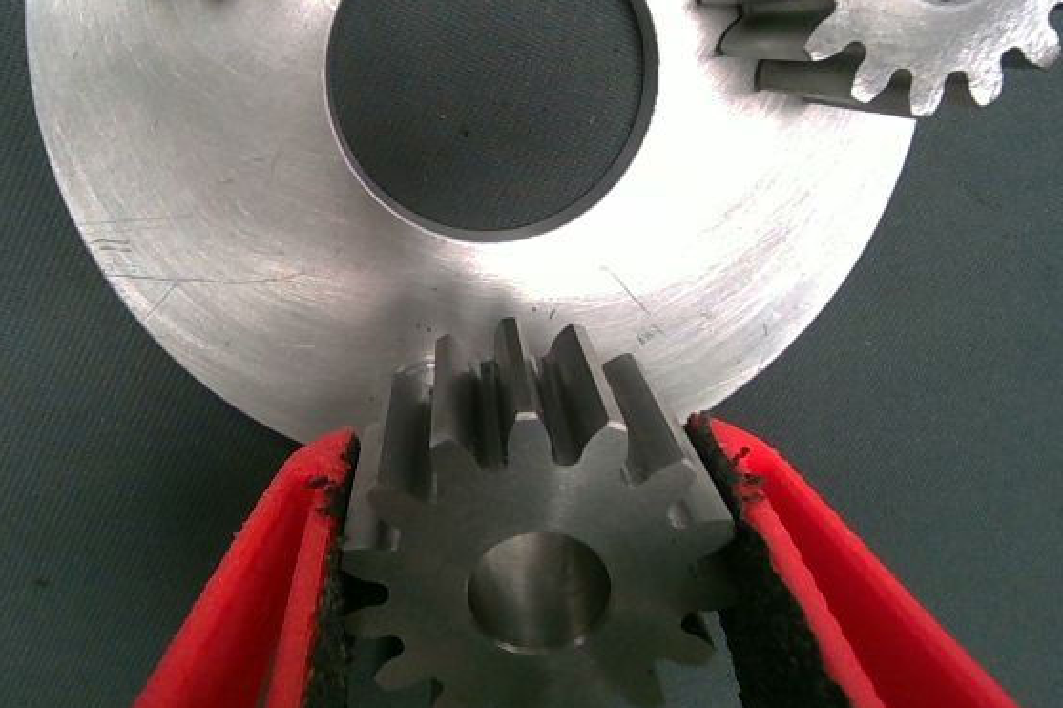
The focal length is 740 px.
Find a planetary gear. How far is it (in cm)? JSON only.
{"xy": [539, 520], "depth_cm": 7.3}
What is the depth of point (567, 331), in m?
0.092
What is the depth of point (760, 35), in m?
0.099
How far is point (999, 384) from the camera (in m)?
0.138
